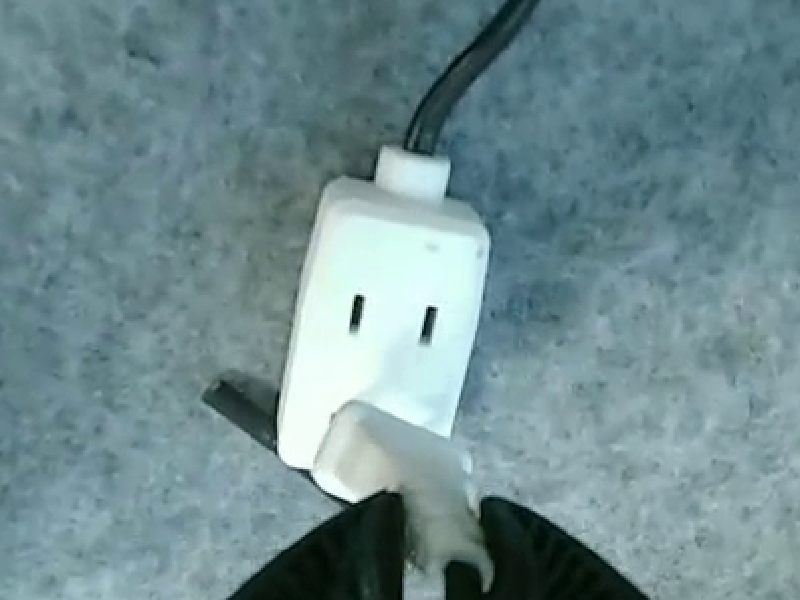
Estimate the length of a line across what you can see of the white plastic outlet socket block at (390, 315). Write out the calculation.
Real size ~ 3.2 cm
Edges: (297, 298), (476, 332)
Size in pixels = sqrt((476 - 297)**2 + (332 - 298)**2) = 182 px
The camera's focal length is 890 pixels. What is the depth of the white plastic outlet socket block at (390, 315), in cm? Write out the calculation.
Distance from the camera = focal length * real size / size in pixels = 890 * 3.2 / 182 = 15.6 cm
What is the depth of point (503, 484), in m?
0.190
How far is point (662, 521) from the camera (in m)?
0.200
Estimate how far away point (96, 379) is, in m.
0.162
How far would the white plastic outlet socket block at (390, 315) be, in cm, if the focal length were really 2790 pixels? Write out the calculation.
Distance from the camera = focal length * real size / size in pixels = 2790 * 3.2 / 182 = 49.1 cm
